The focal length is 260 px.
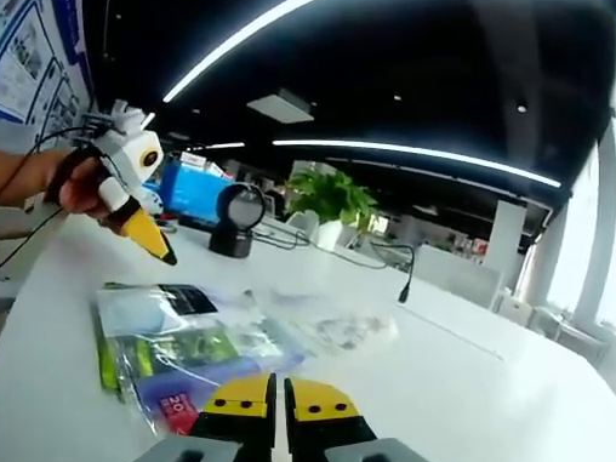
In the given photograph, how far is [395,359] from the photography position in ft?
0.79

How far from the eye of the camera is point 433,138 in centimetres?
350.0

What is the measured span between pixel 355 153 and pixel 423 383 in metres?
5.38

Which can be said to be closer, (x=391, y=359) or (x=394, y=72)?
(x=391, y=359)

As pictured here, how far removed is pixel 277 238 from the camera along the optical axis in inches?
34.49

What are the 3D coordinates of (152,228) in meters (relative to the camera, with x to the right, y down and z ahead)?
(-0.141, -0.005, 0.204)

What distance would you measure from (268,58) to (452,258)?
3277 millimetres

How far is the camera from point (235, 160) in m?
5.95

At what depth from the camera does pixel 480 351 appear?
0.33 metres

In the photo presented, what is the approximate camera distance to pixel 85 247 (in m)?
0.25

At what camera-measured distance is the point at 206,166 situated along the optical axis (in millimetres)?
742

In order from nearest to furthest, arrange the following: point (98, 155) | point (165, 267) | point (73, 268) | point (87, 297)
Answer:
point (87, 297), point (73, 268), point (98, 155), point (165, 267)

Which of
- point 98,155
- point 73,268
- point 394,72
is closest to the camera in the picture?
point 73,268

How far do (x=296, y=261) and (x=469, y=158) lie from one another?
390.5 centimetres

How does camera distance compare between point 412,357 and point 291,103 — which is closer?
point 412,357

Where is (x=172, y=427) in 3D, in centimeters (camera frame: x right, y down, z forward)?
(-6.5, 9.4, 8.4)

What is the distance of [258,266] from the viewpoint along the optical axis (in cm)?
45.3

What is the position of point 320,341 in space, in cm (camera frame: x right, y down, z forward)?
(1.4, 11.1, 24.2)

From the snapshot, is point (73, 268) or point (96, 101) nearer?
point (73, 268)

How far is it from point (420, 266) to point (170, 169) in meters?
1.11

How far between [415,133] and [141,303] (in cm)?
423.3

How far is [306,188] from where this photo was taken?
0.95 metres

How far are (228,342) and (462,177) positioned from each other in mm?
5311
